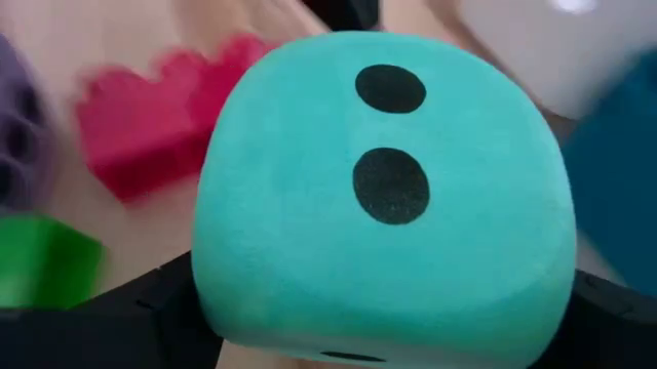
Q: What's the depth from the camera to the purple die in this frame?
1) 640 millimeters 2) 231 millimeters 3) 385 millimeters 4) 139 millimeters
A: 4) 139 millimeters
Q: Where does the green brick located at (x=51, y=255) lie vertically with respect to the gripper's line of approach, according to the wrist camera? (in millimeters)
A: down 7 millimeters
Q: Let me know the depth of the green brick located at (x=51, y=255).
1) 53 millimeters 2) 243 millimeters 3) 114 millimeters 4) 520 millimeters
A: 3) 114 millimeters
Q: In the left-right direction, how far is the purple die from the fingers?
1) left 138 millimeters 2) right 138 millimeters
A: 1) left 138 millimeters
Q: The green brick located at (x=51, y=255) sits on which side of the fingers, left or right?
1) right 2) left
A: 2) left
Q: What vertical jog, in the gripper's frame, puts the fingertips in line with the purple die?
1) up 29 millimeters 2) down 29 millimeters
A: 1) up 29 millimeters
